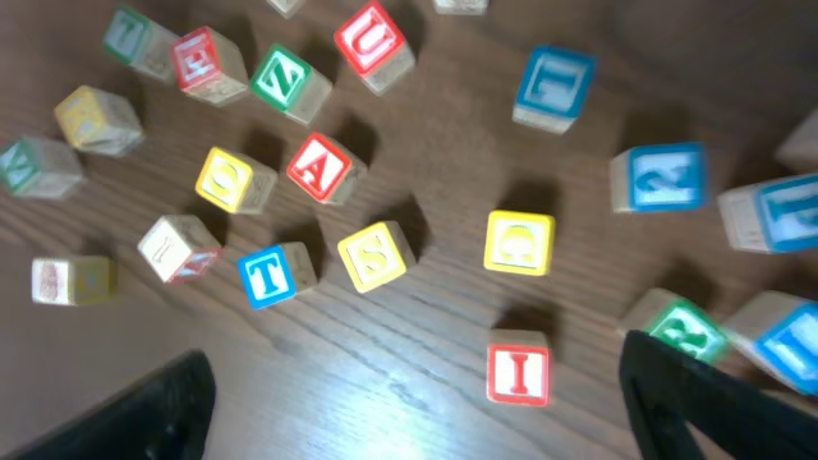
jaw tips to the yellow-topped cube near (234, 184) forward along the gripper's pointing direction:
15.6cm
jaw tip to the yellow cube near (520, 230) distance:
12.7cm
L/R of the yellow-topped cube near (234, 184) w.r.t. gripper:
left
